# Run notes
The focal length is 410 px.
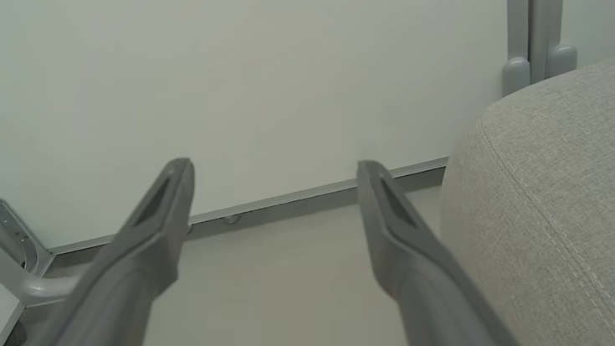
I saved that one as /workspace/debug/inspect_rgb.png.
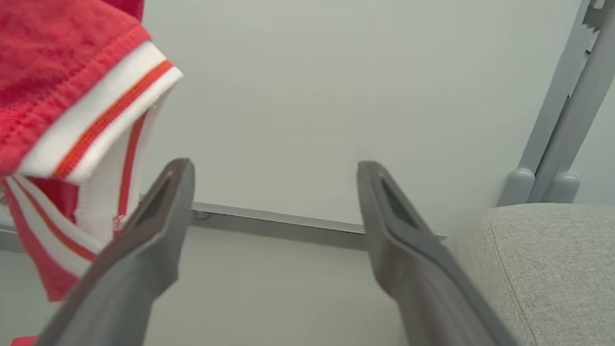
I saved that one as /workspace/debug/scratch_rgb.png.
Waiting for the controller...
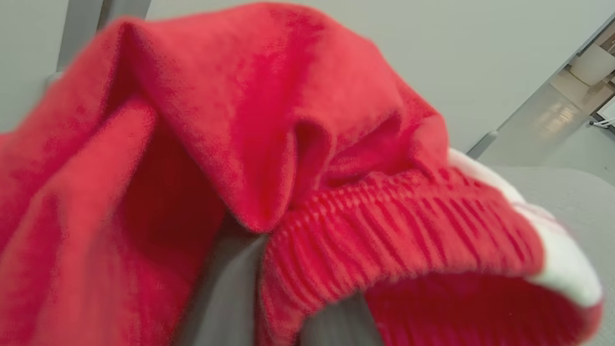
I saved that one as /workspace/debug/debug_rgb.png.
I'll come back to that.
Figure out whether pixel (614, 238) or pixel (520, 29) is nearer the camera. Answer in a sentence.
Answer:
It looks like pixel (614, 238) is nearer.
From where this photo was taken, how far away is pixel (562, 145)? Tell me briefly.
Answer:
Maybe 2.332 m.
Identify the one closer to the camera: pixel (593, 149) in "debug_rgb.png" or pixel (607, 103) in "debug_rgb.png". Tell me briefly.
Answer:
Pixel (593, 149) in "debug_rgb.png", I think.
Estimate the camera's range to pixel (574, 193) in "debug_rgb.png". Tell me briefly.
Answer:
0.602 m, roughly.
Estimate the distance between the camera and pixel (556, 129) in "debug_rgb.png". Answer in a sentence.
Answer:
The depth is 2.517 m.
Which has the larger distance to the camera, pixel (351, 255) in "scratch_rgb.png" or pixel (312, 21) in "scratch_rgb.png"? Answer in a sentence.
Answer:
Pixel (351, 255) in "scratch_rgb.png" is more distant.
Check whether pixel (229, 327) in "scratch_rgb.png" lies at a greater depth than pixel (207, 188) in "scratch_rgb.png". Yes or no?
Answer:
No.
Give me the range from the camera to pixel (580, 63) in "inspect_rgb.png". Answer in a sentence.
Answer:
Pixel (580, 63) in "inspect_rgb.png" sits about 0.662 m away.
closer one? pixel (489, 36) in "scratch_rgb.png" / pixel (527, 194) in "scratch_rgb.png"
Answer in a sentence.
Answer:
The closer one is pixel (489, 36) in "scratch_rgb.png".
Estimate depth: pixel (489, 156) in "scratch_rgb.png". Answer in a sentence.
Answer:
That's 0.688 m.
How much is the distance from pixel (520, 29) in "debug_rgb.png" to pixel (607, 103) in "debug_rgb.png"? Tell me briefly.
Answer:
About 2.745 m apart.
